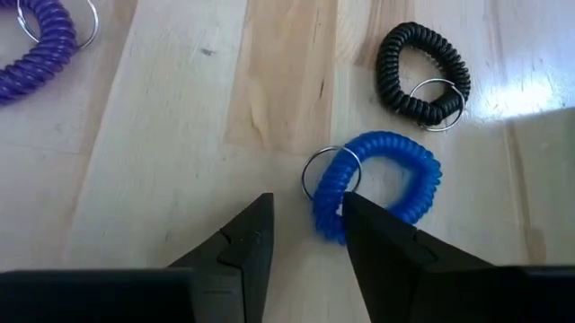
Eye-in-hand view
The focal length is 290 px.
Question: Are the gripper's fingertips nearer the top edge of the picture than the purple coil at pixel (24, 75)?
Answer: no

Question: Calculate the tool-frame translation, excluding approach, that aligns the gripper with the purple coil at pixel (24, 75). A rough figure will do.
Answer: left: 10 cm, up: 5 cm

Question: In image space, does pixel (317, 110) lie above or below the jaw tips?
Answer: above

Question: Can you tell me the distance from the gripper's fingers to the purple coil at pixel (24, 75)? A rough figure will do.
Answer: roughly 11 cm

